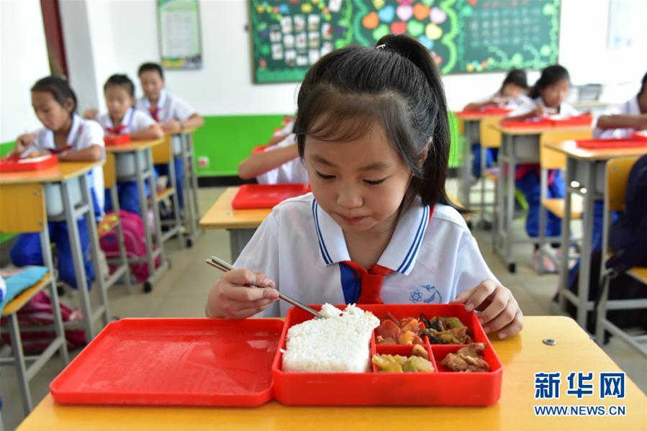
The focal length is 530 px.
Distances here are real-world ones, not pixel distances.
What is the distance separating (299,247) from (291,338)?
40 centimetres

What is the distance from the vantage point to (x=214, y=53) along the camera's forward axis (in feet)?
19.3

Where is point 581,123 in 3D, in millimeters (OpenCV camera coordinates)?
(1594, -568, 3293)

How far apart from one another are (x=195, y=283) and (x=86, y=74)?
313 centimetres

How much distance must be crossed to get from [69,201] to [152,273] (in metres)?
1.09

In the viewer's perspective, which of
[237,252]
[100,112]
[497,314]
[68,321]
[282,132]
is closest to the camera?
[497,314]

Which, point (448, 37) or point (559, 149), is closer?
point (559, 149)

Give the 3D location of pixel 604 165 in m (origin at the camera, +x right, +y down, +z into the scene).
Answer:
(1.21, -0.21, 2.30)

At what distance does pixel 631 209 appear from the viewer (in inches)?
77.3

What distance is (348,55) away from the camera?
2.84 feet

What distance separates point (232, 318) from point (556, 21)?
5933 millimetres

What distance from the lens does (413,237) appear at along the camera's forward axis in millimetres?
1003

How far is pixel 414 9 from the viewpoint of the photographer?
5703 millimetres

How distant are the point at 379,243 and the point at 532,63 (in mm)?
5458

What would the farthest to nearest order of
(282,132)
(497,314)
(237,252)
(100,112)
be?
1. (100,112)
2. (282,132)
3. (237,252)
4. (497,314)

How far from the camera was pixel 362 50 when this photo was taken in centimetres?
87

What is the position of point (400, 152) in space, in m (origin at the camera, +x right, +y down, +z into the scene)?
(0.12, -0.10, 0.82)

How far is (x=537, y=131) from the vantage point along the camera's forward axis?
320cm

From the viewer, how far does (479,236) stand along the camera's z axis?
4145 millimetres

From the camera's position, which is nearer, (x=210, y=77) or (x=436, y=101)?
(x=436, y=101)

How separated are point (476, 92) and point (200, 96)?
10.1 ft

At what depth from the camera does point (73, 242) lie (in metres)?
2.28

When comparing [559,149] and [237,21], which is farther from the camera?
[237,21]
